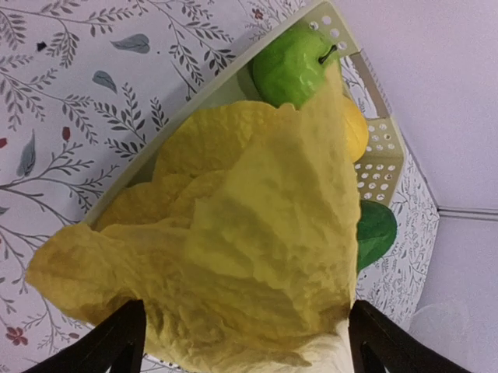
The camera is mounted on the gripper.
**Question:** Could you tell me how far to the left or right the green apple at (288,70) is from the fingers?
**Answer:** 32 millimetres right or so.

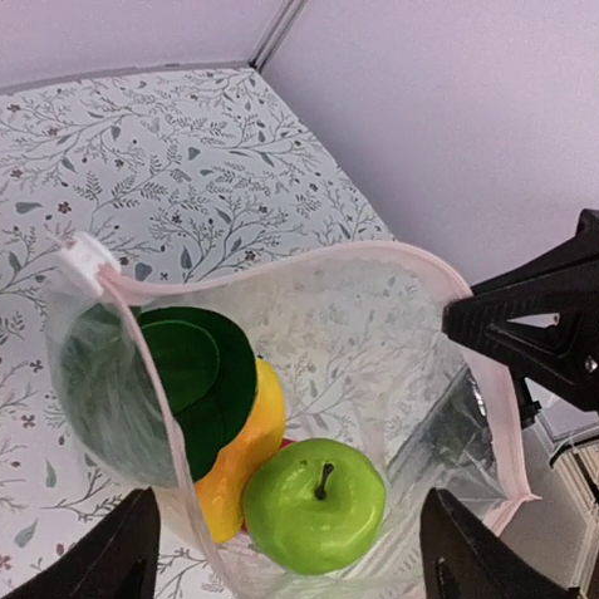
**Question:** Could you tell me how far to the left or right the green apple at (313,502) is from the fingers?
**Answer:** 12 millimetres right or so.

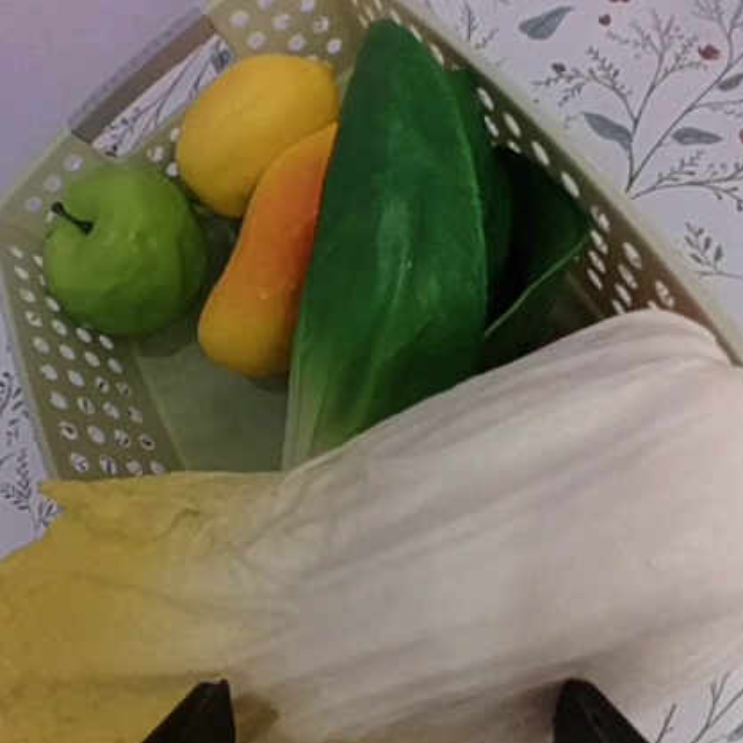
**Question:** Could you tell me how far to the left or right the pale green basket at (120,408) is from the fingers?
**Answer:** 124 millimetres left or so.

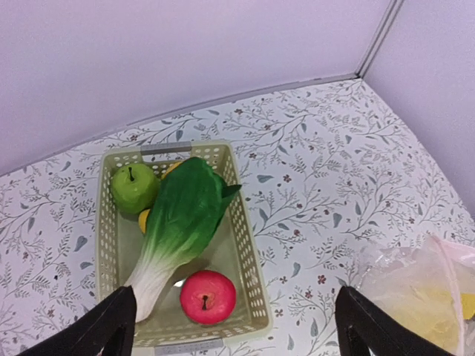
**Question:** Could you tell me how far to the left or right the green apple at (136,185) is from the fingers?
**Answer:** 147 millimetres left or so.

